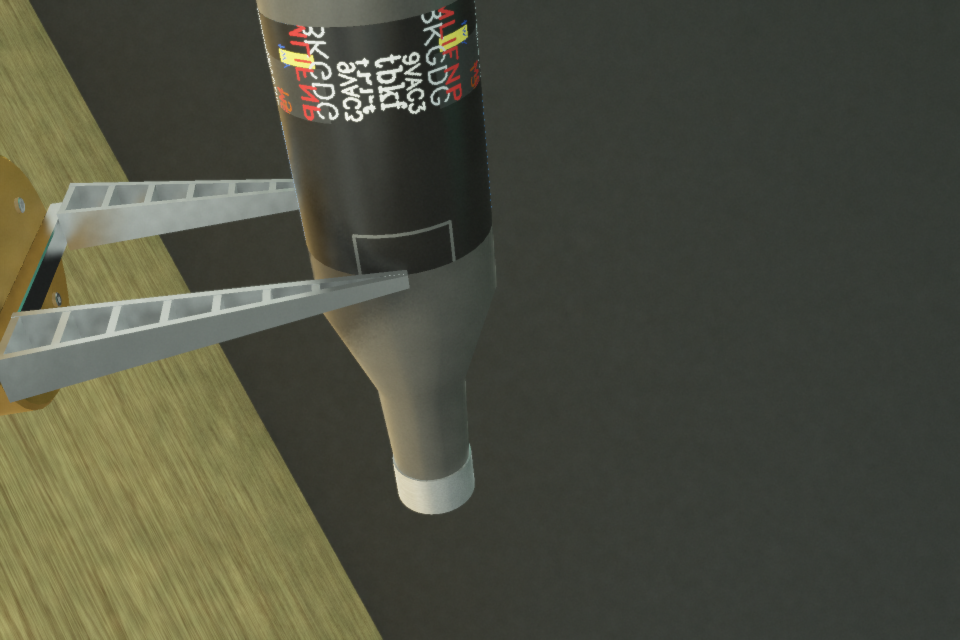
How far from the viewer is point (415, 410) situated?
0.337 m

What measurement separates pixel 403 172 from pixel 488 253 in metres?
0.049

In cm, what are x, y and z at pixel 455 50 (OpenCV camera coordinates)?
(-0.7, -7.3, 26.2)

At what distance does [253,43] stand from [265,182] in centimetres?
127.3

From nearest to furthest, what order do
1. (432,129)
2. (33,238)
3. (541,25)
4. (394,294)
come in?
(432,129) → (394,294) → (33,238) → (541,25)

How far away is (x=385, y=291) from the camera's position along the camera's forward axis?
0.937 ft

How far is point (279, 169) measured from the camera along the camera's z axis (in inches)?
58.04

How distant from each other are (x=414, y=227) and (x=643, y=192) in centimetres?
120.0

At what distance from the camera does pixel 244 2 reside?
1.537 m

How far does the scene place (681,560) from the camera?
1327 millimetres

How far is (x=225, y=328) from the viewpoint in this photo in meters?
0.275

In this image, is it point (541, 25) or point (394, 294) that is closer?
point (394, 294)

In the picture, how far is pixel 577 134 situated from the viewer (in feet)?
4.806

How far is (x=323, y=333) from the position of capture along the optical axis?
4.649 ft

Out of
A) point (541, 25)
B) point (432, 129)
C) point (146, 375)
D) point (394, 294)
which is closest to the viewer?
point (432, 129)

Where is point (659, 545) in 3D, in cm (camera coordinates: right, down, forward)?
(24.6, 30.9, 133.2)

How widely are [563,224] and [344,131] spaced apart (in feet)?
3.893

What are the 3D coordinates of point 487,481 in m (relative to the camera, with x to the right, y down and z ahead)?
(0.010, 0.226, 1.361)

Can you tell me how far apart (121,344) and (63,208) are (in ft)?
0.288

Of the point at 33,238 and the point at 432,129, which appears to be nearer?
the point at 432,129

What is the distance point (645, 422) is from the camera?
4.491ft

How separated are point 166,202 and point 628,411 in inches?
43.44
